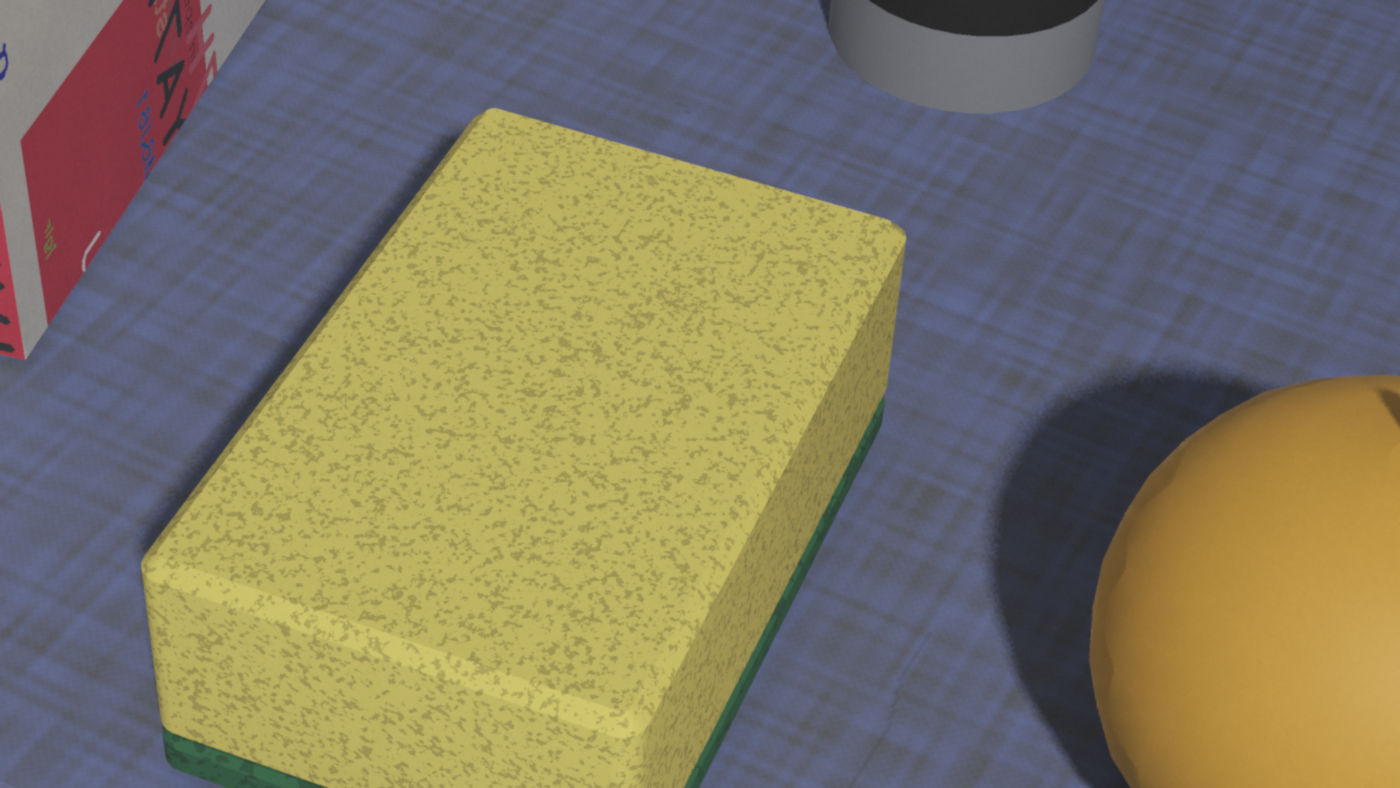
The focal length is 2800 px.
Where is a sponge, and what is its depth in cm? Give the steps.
Pixel: (529, 481)
Edges: (284, 370), (782, 620)
Apparent size = √((782 − 284)² + (620 − 370)²) = 557 px
Real size ≈ 7.1 cm
Depth = focal length × real size ÷ apparent size = 2800 × 7.1 ÷ 557 = 35.7 cm
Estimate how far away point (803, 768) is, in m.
0.345
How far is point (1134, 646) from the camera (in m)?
0.311
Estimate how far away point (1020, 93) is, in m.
0.442
